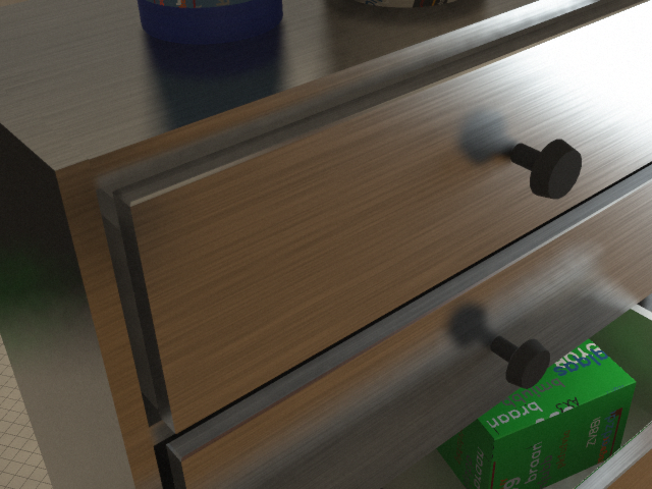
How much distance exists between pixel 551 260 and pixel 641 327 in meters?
0.20

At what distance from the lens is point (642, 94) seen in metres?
0.44

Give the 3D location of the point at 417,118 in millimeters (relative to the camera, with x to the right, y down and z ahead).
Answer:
(37, -51, 335)

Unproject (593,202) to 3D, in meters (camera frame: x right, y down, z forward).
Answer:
(0.155, -0.025, 0.479)

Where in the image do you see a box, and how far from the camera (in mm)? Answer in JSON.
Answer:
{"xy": [546, 426], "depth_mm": 546}

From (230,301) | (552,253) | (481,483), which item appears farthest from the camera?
(481,483)

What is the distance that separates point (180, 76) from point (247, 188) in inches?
2.14

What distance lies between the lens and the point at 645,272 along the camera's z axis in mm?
551

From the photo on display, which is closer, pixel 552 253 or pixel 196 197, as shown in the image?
pixel 196 197

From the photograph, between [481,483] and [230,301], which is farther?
[481,483]

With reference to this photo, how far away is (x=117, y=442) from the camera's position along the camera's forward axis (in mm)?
334

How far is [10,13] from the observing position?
375 mm

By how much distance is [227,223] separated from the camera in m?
0.29

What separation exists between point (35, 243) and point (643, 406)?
1.649 feet

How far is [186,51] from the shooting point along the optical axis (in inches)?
13.12

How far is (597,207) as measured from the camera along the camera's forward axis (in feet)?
1.55

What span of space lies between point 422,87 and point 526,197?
0.11m

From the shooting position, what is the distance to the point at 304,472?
393mm
